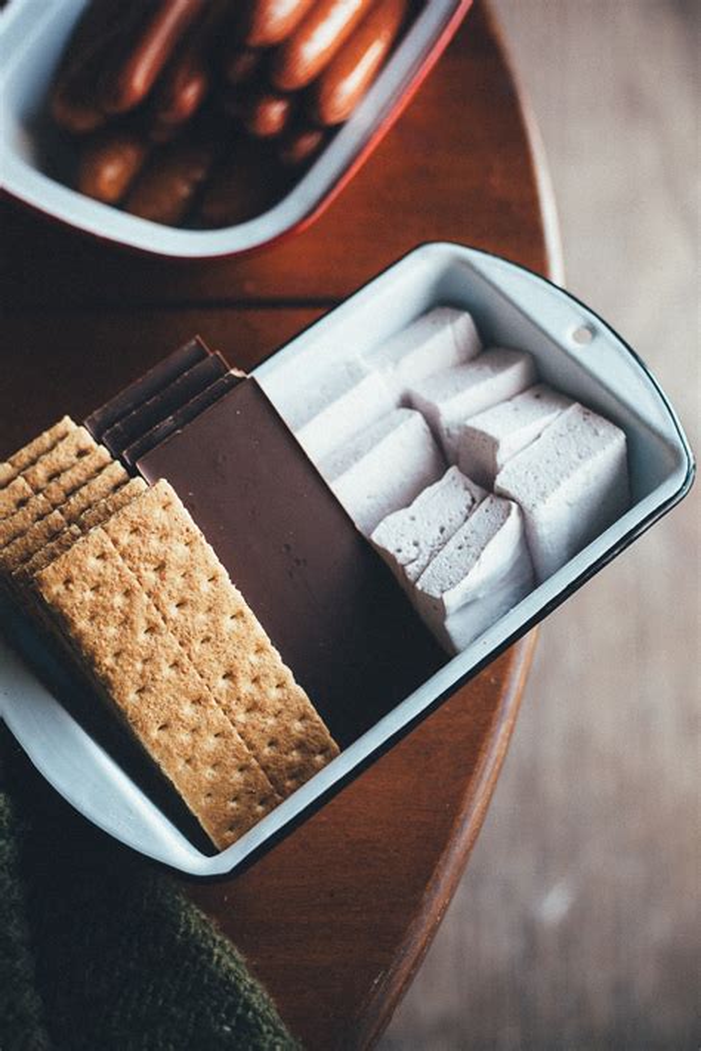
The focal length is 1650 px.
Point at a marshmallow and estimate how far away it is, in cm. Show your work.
Pixel: (568, 485)
Edge pixels: (539, 578), (595, 413)
Size in the image = √((595 − 539)² + (578 − 413)²) = 174 px
Physical size ≈ 6.4 cm
Depth = focal length × physical size / size in the image = 1650 × 6.4 / 174 = 60.7 cm
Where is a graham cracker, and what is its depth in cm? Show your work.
Pixel: (154, 686)
Edge pixels: (65, 553), (249, 825)
Size in the image = √((249 − 65)² + (825 − 553)²) = 328 px
Physical size ≈ 11.3 cm
Depth = focal length × physical size / size in the image = 1650 × 11.3 / 328 = 56.8 cm
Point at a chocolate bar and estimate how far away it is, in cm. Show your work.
Pixel: (296, 559)
Edge pixels: (201, 414), (394, 704)
Size in the image = √((394 − 201)² + (704 − 414)²) = 348 px
Physical size ≈ 12.6 cm
Depth = focal length × physical size / size in the image = 1650 × 12.6 / 348 = 59.7 cm
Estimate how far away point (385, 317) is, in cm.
63.5
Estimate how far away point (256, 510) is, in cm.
59.9
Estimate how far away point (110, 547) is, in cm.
56.7
